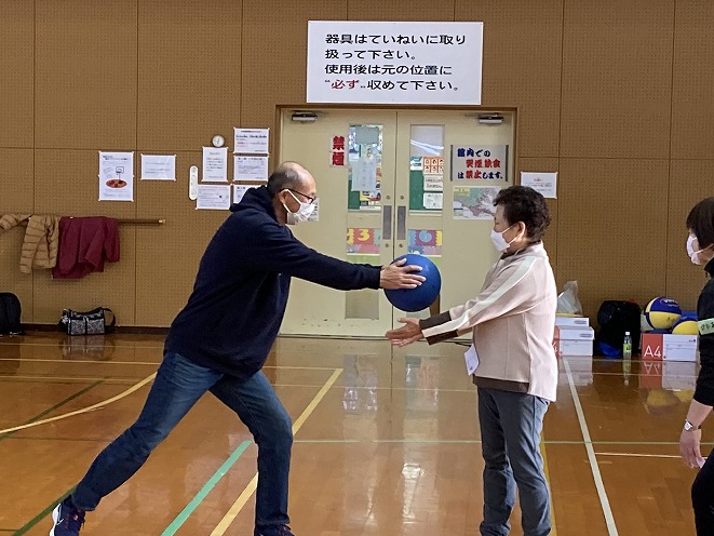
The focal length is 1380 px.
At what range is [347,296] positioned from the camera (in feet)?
48.4

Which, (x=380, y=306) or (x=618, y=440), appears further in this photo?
(x=380, y=306)

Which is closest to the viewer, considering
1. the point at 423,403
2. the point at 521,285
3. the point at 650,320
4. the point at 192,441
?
the point at 521,285

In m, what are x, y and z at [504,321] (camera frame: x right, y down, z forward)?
(0.60, 0.22, 5.67)

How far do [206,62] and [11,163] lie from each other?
2354 mm

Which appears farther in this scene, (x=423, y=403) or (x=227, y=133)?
(x=227, y=133)

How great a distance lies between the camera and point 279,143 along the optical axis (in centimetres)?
1456

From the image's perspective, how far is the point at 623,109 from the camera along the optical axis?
14.3 metres

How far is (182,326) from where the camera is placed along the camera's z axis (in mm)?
5653

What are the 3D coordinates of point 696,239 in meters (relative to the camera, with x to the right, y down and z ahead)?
(1.17, -0.10, 4.87)

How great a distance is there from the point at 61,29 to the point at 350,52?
307 cm

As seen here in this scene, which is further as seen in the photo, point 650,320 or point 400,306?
point 650,320

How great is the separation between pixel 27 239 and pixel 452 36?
491 centimetres

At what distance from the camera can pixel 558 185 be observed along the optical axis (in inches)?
566

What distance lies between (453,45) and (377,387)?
183 inches

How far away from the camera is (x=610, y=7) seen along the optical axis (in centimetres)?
1428

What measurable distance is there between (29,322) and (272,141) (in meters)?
3.27

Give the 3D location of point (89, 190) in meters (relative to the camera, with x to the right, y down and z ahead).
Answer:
(-2.85, -0.82, 14.54)

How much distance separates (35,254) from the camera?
1441 centimetres

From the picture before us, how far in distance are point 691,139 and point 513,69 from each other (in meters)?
1.94

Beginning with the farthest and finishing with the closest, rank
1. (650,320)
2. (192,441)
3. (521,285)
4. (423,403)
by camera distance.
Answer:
(650,320) → (423,403) → (192,441) → (521,285)

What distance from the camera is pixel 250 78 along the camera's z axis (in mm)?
14445

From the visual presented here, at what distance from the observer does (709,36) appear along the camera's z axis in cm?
1423
